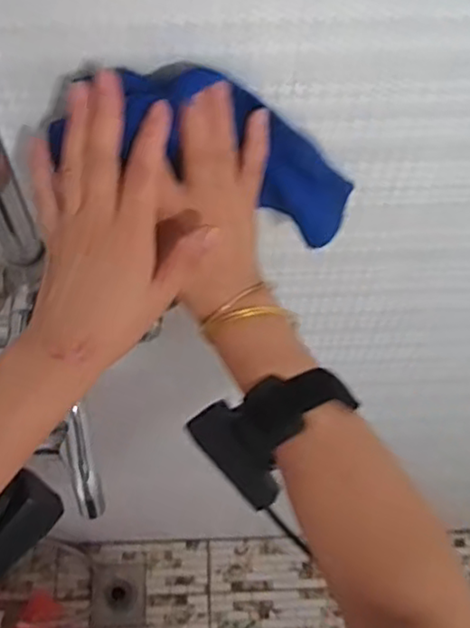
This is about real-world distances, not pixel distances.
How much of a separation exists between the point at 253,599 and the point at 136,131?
47.89 inches

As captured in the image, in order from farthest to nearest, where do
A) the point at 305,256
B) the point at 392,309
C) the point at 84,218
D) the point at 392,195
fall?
the point at 392,309 → the point at 305,256 → the point at 392,195 → the point at 84,218

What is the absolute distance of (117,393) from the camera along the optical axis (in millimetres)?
1402

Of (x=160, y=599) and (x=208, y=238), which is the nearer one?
(x=208, y=238)

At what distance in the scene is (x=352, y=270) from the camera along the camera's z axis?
0.56 m

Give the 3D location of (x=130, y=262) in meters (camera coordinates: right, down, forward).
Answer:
(-0.055, -0.028, 0.347)

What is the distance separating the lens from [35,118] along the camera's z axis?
0.39m

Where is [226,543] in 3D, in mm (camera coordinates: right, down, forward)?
(-19, 458, 1425)

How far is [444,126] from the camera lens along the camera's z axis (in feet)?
1.36

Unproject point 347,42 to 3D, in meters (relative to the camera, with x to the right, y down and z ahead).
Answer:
(0.062, -0.149, 0.347)

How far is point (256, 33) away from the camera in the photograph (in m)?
0.34

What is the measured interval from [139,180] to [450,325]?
42.5cm

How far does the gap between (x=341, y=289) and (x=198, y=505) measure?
37.45 inches

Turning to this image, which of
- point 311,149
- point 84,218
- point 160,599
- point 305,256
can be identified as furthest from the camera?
point 160,599

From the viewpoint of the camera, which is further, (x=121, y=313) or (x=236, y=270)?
(x=236, y=270)

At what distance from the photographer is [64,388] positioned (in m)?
0.35

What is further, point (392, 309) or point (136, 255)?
point (392, 309)

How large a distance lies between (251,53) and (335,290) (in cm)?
27.7

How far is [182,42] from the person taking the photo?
342mm

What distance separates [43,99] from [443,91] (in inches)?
9.35

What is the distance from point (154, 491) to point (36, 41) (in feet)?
3.93

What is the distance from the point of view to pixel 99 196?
0.34 metres

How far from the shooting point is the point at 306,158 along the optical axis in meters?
0.42
